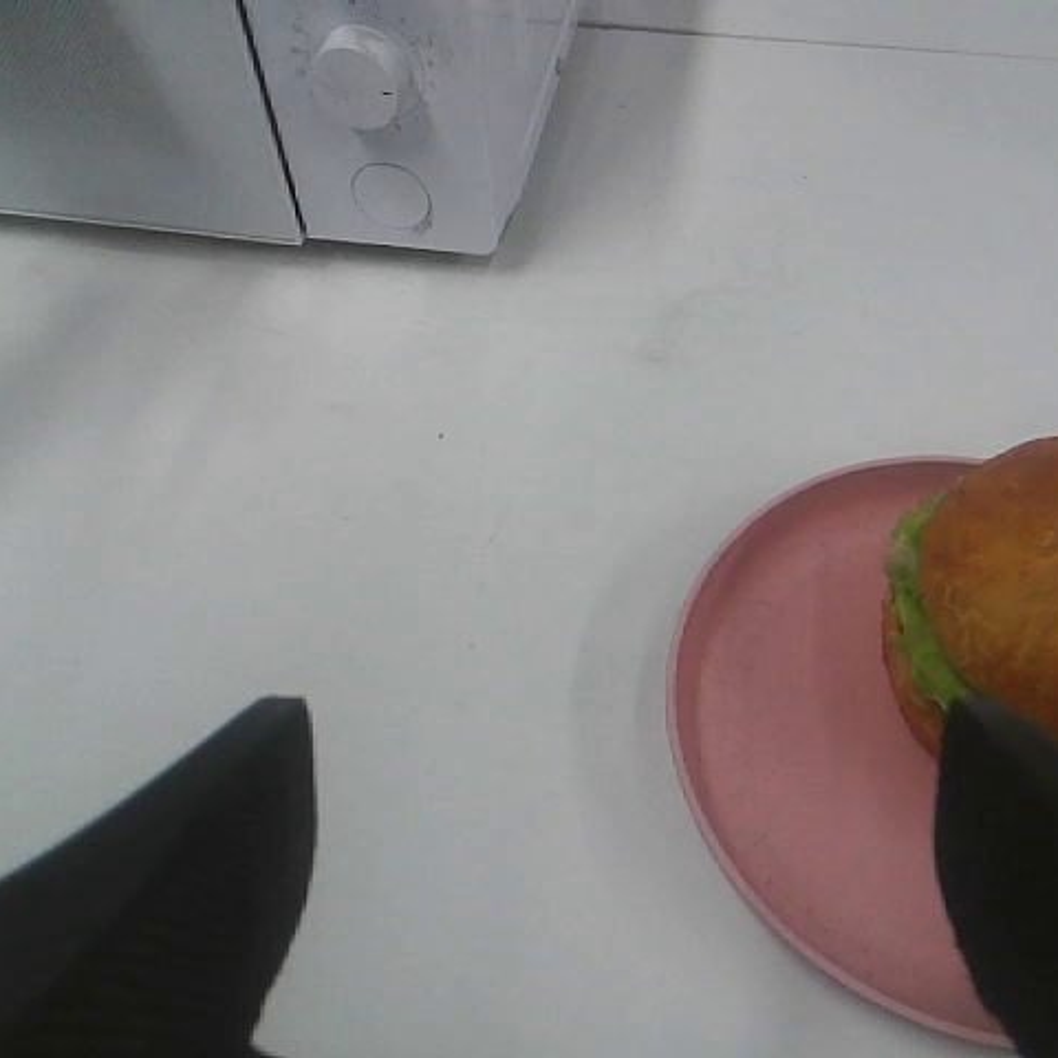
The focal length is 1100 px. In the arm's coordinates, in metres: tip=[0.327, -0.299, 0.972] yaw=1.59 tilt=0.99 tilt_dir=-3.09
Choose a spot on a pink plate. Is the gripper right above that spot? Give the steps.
Pink plate: at (774, 686)
Spot straight below the gripper: below the image
Gap right in the image ~ 0.043 m
Gap up in the image ~ 0.120 m
Image right, in the arm's axes = (cos(yaw), sin(yaw)) = (cos(1.59), sin(1.59)) = (-0.019, 1.000)
Image up, in the arm's axes = (-sin(yaw), cos(yaw)) = (-1.000, -0.019)
Move = gap right * image right + gap up * image up = 0.043 * (-0.019, 1.000) + 0.120 * (-1.000, -0.019) = (-0.121, 0.041) m
Target = tip + move = (0.327, -0.299) + (-0.121, 0.041) = (0.206, -0.258) m
Distance to move = sqrt((-0.121)**2 + 0.041**2) = 0.128 m
Lined up (within 0.02 m)? 0.128 >= 0.02, so no
